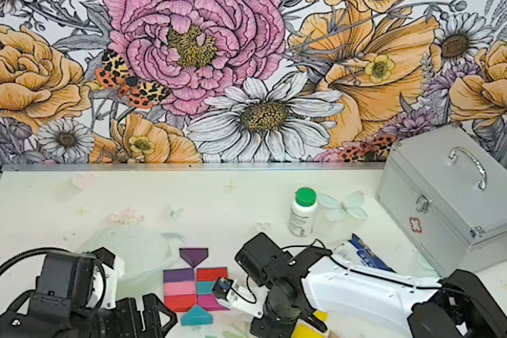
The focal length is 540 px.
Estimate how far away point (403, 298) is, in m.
0.577
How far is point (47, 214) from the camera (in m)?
1.157
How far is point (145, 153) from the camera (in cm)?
126.4
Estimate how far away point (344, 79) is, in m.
1.101
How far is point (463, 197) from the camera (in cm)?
97.8
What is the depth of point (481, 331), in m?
0.568
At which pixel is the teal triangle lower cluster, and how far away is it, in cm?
(196, 316), 97.4 cm
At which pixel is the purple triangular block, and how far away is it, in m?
(193, 255), 1.059 m
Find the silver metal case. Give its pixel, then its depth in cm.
(454, 194), 99.3 cm
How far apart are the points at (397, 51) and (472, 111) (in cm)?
24.9
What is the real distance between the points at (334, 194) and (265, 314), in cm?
42.6
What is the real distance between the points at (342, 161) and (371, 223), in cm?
20.7
